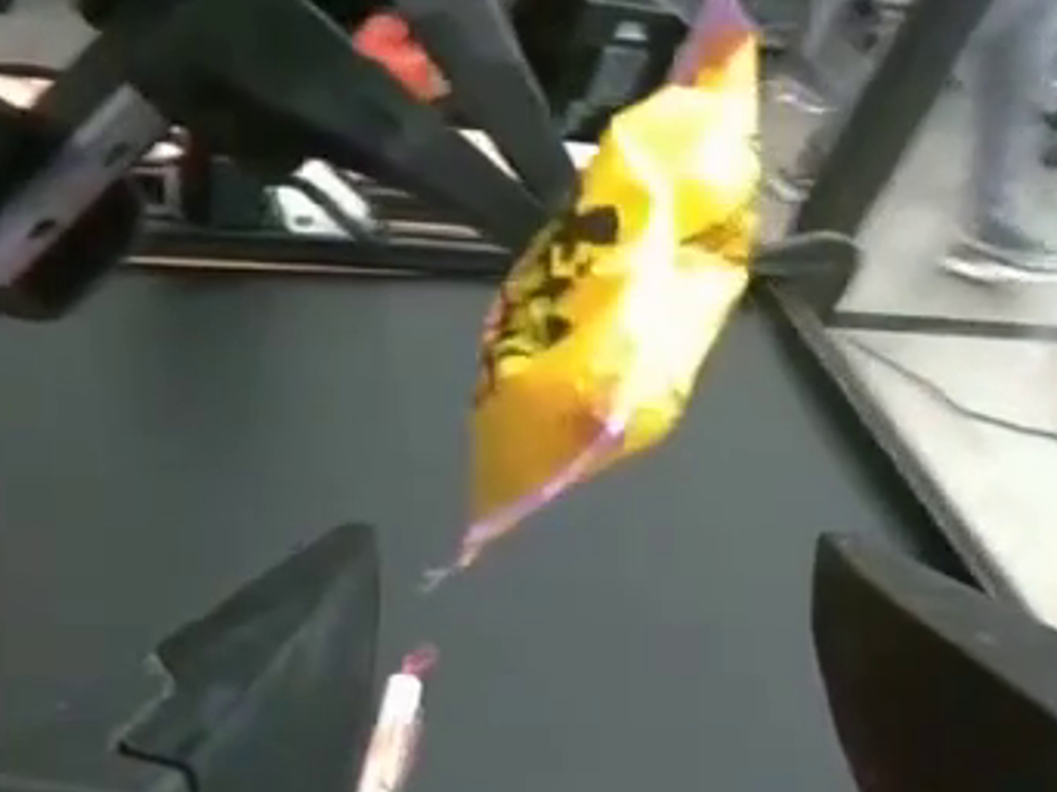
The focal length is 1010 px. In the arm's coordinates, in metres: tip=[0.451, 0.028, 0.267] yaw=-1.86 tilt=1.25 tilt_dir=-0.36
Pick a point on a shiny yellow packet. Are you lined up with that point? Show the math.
Shiny yellow packet: at (628, 279)
Going straight down, the gripper lands: below the picture
Offset right in the picture ~ -0.002 m
Offset up in the picture ~ 0.022 m
Picture right, in the arm's axes = (cos(yaw), sin(yaw)) = (cos(-1.86), sin(-1.86)) = (-0.285, -0.958)
Picture up, in the arm's axes = (-sin(yaw), cos(yaw)) = (0.958, -0.285)
Move = offset right * picture right + offset up * picture up = -0.002 * (-0.285, -0.958) + 0.022 * (0.958, -0.285) = (0.022, -0.004) m
Goal = tip + move = (0.451, 0.028) + (0.022, -0.004) = (0.473, 0.024) m
Distance to move = sqrt(0.022**2 + (-0.004)**2) = 0.022 m
Lined up (within 0.02 m)? 0.022 >= 0.02, so no
